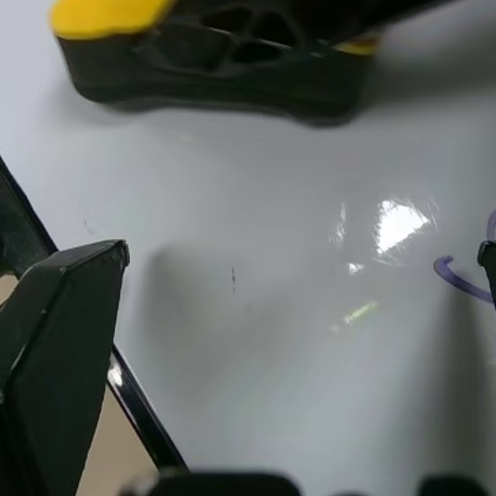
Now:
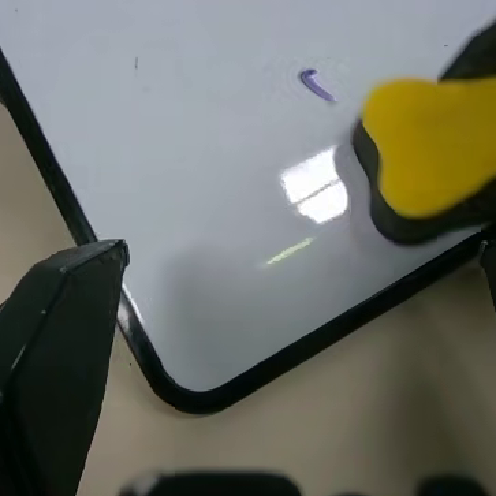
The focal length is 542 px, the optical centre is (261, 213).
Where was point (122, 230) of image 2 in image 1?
hidden
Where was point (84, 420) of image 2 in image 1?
on the gripper
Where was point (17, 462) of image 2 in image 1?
on the gripper
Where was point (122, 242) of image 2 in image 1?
on the gripper
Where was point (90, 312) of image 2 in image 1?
on the gripper
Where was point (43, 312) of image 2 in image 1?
on the gripper
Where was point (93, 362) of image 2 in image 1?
on the gripper
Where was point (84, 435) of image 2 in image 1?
on the gripper
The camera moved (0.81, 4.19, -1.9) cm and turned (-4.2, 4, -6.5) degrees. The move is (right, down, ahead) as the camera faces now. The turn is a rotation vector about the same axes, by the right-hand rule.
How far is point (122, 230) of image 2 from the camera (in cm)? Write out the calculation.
Same point in image 1: hidden, so can't triangulate
Estimated depth ≈ 13.3 cm
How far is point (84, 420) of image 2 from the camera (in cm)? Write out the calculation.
Same point in image 1: it moves with the camera, so can't triangulate
Estimated depth ≈ 7.9 cm
